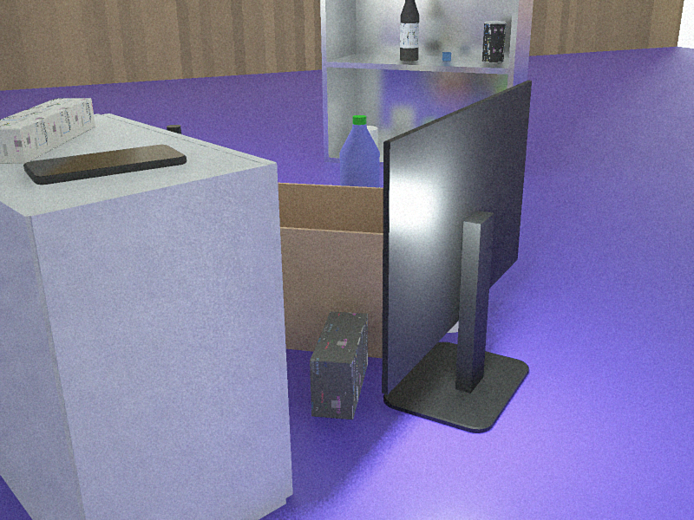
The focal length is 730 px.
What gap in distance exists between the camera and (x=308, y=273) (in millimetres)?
1198

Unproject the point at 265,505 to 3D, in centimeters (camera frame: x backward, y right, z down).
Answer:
(-87.2, -9.8, 29.3)

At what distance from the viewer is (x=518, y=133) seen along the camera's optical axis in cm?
116.9

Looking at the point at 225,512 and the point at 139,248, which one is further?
the point at 225,512

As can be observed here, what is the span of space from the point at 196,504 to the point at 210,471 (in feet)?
0.127

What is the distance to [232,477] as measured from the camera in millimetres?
823

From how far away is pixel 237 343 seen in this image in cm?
77.5

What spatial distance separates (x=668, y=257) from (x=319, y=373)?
974 millimetres

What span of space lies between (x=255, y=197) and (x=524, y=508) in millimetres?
497

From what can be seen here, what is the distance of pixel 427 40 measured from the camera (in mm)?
2462

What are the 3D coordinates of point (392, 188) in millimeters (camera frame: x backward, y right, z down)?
(-803, 50, -79)

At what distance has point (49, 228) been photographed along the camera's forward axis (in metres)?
0.605

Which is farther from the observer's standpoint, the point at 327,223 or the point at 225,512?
the point at 327,223

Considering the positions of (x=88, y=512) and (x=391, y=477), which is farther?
(x=391, y=477)

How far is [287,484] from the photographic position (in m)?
0.896

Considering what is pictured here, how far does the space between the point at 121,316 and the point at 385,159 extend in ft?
1.040

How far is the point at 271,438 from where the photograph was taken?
0.849 metres
